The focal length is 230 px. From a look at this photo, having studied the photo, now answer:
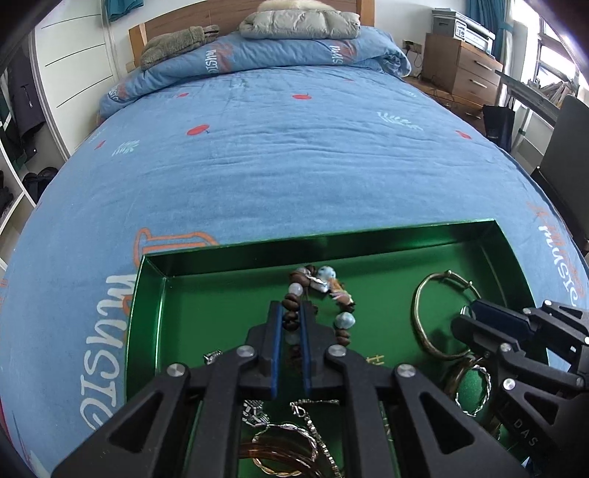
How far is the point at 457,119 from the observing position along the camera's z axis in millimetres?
452

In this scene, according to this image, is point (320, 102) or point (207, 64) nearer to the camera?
point (320, 102)

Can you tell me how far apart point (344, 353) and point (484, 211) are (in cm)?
27.0

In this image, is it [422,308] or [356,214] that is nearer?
[422,308]

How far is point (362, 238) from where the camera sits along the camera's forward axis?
0.146m

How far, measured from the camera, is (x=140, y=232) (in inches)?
7.68

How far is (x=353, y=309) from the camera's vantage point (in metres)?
0.140

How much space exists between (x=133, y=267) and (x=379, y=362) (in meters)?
0.213

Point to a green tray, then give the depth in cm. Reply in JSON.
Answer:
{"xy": [155, 316], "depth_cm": 13.4}

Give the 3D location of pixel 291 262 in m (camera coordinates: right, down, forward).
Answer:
(0.000, 0.010, 0.158)

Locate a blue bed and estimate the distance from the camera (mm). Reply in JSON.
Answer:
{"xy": [295, 166], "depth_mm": 250}

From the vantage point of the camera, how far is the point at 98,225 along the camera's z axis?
0.689ft

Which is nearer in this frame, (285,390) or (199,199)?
(285,390)

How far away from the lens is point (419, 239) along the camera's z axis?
155mm

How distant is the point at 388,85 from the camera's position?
0.600 metres

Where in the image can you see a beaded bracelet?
(324, 294)

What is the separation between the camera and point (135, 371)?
0.097 meters

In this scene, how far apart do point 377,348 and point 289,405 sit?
65 millimetres

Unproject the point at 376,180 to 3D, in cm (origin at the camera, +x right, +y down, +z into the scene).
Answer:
(9.4, -7.5, 23.3)

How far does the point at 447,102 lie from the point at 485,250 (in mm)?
1433
